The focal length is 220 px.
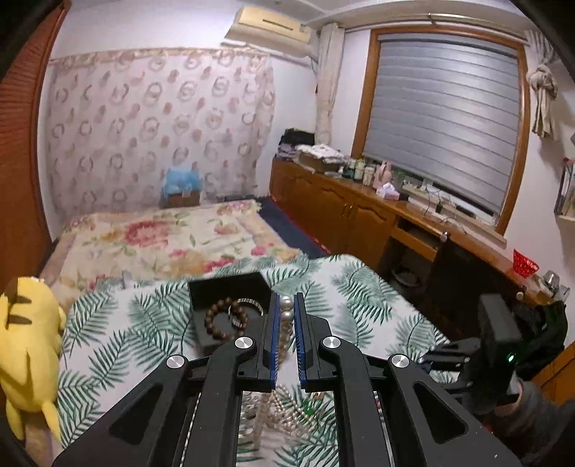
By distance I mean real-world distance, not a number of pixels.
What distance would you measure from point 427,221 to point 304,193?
111.7 cm

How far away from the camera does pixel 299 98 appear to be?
2.067 m

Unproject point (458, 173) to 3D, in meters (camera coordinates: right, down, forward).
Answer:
(1.275, -0.528, 1.216)

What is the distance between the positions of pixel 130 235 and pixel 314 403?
1166 millimetres

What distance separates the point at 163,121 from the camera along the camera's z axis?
1506mm

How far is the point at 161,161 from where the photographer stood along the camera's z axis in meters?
1.686

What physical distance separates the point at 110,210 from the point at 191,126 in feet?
3.584

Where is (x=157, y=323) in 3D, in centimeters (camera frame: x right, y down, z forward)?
(-21.0, 12.9, 29.9)

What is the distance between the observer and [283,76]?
6.061ft

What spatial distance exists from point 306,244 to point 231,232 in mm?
406

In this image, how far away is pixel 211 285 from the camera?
343 mm

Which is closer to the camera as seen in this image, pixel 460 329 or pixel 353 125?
pixel 460 329

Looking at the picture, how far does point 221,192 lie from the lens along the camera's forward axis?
84.36 inches

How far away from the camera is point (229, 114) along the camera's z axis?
1800 mm

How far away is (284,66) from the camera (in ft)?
5.886

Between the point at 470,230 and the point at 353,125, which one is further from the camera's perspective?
the point at 353,125

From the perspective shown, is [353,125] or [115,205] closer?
[115,205]
